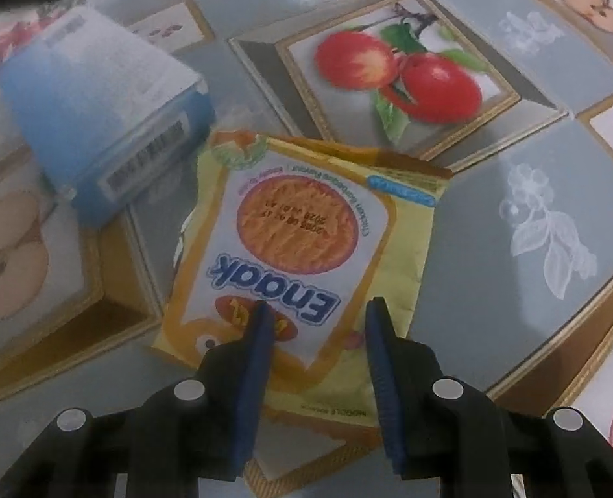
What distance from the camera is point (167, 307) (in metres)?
0.121

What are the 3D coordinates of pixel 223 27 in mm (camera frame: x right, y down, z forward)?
(-45, -115, 183)

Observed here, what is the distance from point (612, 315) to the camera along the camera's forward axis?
0.111 metres

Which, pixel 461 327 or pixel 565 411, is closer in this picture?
pixel 565 411

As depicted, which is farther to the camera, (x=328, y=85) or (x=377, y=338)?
(x=328, y=85)

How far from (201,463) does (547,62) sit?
222mm

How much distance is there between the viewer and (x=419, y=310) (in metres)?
0.118

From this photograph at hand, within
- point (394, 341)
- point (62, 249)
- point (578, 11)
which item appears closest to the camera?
point (394, 341)

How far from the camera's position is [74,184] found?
0.116 meters

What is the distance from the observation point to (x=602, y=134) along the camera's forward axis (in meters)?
0.144

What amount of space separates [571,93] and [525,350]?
0.133 m

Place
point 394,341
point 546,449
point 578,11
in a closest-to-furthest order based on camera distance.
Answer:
point 546,449 → point 394,341 → point 578,11

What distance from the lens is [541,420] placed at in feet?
0.228

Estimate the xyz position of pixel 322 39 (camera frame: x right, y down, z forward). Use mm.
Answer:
(7, -101, 174)

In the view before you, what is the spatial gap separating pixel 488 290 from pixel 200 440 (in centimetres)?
9.7

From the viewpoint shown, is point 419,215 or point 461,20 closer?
point 419,215

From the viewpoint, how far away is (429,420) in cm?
7.3

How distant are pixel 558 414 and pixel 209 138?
13.9 centimetres

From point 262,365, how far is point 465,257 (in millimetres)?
74

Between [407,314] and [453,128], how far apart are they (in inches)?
3.19

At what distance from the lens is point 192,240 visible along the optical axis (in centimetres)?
12.9

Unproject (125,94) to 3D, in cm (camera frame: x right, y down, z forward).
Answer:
(-6.6, -5.5, 12.6)

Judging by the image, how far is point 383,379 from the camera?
3.49 inches
